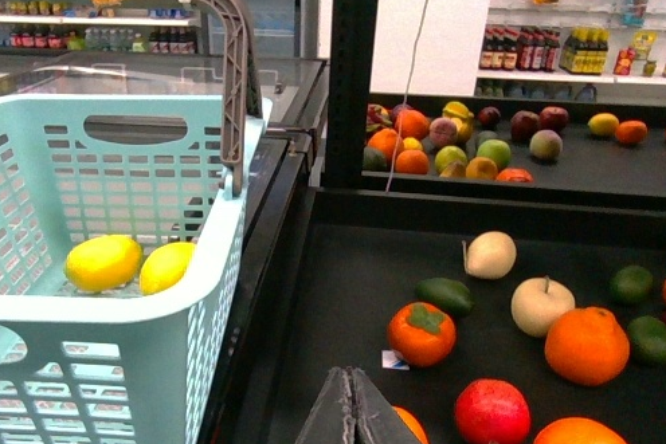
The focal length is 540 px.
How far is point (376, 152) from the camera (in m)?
1.272
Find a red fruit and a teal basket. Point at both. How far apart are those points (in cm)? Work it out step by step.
Red fruit: at (492, 413), depth ≈ 55.5 cm
Teal basket: at (43, 404), depth ≈ 27.2 cm
Gap in the image plane ≈ 34.2 cm
Depth gap = 55.5 − 27.2 = 28.3 cm
Distance = √(gap in the image plane² + depth gap²) = √(34.2² + 28.3²) = 44.4 cm
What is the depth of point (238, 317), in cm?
53.3
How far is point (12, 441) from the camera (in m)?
0.290
